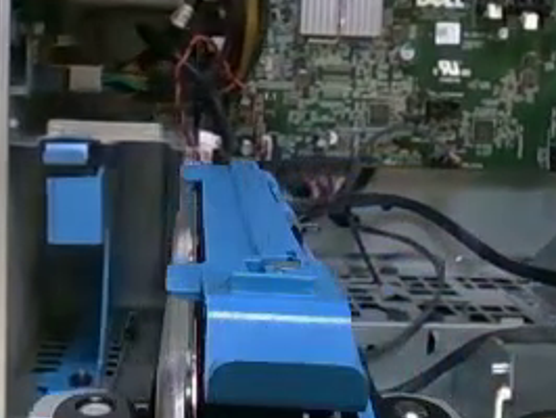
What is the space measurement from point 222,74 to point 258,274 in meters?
0.288

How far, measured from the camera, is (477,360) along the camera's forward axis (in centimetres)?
38.2

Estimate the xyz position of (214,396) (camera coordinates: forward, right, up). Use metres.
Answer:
(0.097, -0.008, -0.021)

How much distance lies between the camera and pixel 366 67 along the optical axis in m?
0.458

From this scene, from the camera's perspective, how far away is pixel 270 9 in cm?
44.5

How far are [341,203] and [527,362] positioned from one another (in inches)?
4.96

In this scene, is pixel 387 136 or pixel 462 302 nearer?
pixel 462 302

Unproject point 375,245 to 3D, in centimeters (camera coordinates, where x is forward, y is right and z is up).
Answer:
(48.7, 5.4, -2.0)

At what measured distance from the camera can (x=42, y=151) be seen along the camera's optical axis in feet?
1.012

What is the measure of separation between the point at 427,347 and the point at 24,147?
0.211m

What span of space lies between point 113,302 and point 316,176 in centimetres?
14.2

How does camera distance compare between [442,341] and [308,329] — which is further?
[442,341]

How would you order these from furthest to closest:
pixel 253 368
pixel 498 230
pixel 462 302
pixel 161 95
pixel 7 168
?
1. pixel 498 230
2. pixel 462 302
3. pixel 161 95
4. pixel 7 168
5. pixel 253 368

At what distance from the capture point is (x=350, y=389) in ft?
0.323

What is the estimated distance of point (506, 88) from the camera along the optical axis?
1.545 feet

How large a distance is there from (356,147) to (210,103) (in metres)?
0.106

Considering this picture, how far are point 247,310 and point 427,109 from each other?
38.1 cm

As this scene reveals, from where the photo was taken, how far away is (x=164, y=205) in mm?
360

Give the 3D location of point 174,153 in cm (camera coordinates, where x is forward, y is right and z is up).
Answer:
(32.6, -4.1, 2.2)

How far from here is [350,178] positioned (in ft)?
1.547

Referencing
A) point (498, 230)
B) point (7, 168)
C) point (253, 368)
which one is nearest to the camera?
point (253, 368)

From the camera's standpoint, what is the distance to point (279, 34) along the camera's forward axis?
448 mm

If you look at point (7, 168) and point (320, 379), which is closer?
point (320, 379)
